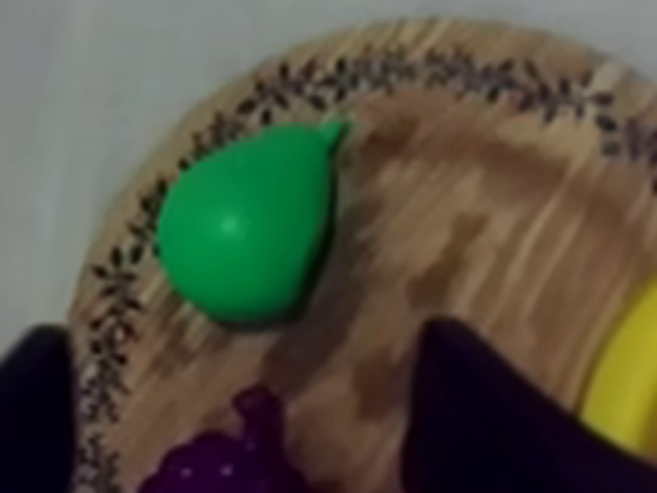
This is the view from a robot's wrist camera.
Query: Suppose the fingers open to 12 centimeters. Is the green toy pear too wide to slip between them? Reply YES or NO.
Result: NO.
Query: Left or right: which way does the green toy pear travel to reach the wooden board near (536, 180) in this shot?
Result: Right.
